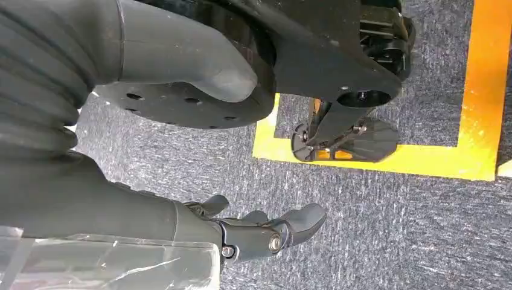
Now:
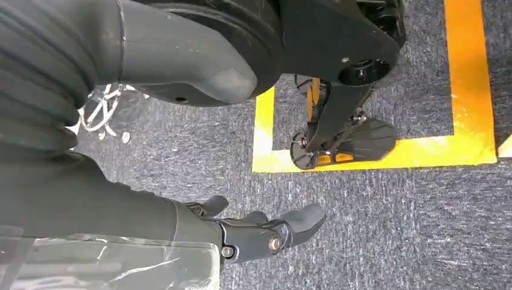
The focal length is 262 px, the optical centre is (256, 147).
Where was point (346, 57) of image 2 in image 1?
[345, 86]
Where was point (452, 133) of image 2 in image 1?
[455, 144]
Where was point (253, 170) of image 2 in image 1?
[253, 155]
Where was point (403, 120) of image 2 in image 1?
[408, 125]
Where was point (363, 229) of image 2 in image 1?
[352, 226]
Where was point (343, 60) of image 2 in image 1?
[342, 88]
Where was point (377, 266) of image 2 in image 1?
[360, 262]
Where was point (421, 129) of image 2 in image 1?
[425, 136]
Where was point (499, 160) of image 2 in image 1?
[496, 178]
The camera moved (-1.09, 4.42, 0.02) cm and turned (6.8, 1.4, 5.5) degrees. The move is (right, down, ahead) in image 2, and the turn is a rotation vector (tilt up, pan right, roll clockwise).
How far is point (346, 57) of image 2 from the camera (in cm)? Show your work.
Same point in image 1: (345, 86)
Lens distortion: small
With the camera's turn undone = (345, 86) rotated by (-6.8, -1.4, -5.5) degrees = (331, 111)
Shift in y = 111 - 57 = 54 px
Pixels from centre = 111 - 147 = -36 px
Depth = (focal length * move down - pixels from centre * move ahead) / shift = (262 * 4.42 - (-36) * 0.02) / 54 = (1158.04 - (-0.72)) / 54 = 1158.76 / 54 = 21.5 cm
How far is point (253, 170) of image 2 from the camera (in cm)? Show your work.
Same point in image 1: (253, 155)
Lens distortion: small
With the camera's turn undone = (253, 155) rotated by (-6.8, -1.4, -5.5) degrees = (249, 187)
Shift in y = 187 - 170 = 17 px
Pixels from centre = 187 - 147 = 40 px
Depth = (focal length * move down - pixels from centre * move ahead) / shift = (262 * 4.42 - 40 * 0.02) / 17 = (1158.04 - 0.8) / 17 = 1157.24 / 17 = 68.1 cm
